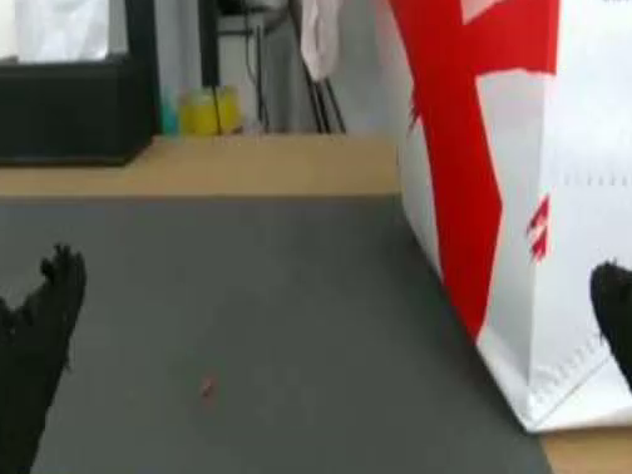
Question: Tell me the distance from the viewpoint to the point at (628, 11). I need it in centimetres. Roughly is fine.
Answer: Roughly 25 cm from the viewpoint.

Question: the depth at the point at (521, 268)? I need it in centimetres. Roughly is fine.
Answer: About 28 cm.

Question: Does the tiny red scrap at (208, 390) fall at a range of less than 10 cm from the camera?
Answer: No

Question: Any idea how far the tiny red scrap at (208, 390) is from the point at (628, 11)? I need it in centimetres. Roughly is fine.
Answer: Straight line: 25 cm.

